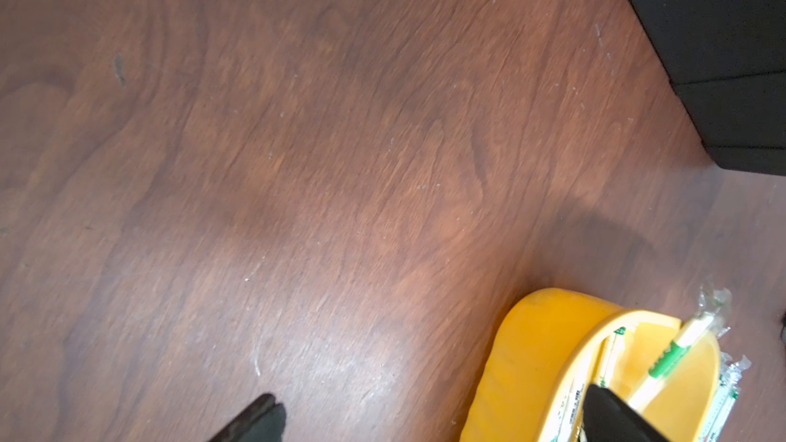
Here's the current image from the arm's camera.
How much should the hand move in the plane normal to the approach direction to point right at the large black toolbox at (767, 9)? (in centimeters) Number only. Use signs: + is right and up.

[16.3, 10.2]

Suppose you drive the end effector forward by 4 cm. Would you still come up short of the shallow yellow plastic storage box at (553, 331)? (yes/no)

yes

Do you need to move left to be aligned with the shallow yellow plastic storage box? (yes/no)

no

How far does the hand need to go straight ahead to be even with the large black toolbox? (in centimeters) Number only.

12.1

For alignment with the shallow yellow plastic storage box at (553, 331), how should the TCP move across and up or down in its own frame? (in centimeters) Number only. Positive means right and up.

[6.2, -4.1]

